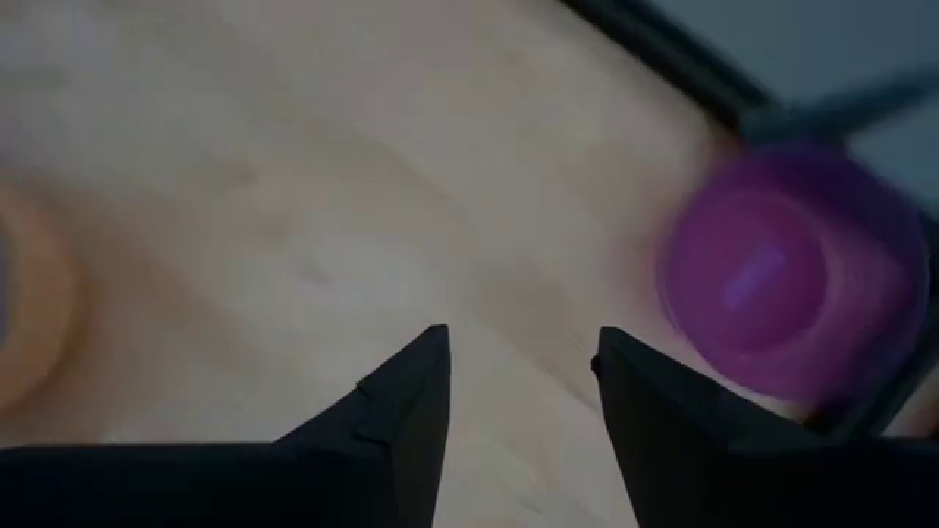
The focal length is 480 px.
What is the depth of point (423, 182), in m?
0.273
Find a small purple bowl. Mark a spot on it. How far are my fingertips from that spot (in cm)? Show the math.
Where the fingertips would meet: at (519, 347), depth ≈ 10.9 cm
Small purple bowl: at (784, 279), depth ≈ 26.0 cm
Ahead = object depth - fingertip depth = 26.0 - 10.9 = 15.1 cm
Right of the fingertips ≈ 16.0 cm
Down from the fingertips ≈ -1.1 cm
Distance = √(ahead² + right² + down²) = √(15.1² + 16.0² + (-1.1)²) = 22.0 cm
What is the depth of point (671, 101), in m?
0.272
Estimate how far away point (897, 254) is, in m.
0.250
